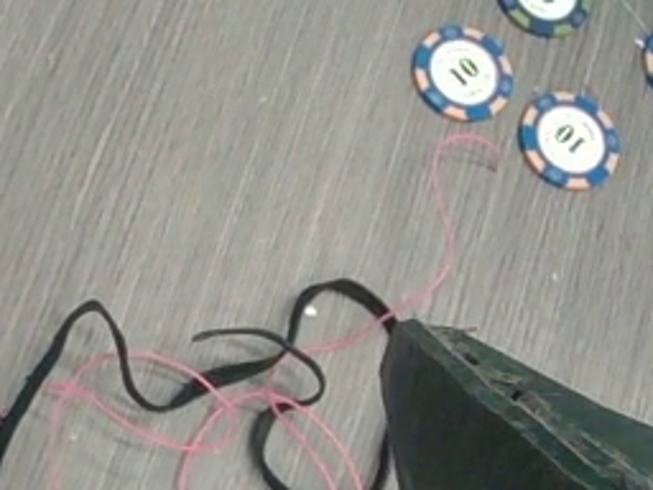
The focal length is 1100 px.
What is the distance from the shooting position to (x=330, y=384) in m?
0.401

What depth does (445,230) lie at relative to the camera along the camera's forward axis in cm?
43.2

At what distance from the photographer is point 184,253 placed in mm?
397

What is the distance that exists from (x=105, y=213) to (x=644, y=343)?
0.678 ft

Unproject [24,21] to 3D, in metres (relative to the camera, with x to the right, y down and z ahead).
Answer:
(-0.114, -0.085, 0.403)

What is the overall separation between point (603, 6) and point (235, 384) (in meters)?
0.226

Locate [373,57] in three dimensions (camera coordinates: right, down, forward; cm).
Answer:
(1.7, -7.4, 44.4)

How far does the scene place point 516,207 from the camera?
44.4cm

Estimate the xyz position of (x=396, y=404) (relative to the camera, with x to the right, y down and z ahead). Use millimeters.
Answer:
(8, 21, 151)

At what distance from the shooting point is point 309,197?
0.419 metres

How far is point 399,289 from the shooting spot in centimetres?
42.0

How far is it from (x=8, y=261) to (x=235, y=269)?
0.082 m

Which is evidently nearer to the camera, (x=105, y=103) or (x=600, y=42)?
(x=105, y=103)

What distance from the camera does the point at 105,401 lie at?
14.74 inches

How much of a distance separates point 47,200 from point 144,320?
5.5 cm

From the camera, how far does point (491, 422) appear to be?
4.65 inches

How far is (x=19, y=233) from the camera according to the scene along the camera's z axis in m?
0.380

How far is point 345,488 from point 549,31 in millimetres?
204

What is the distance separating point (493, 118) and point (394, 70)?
0.142 feet
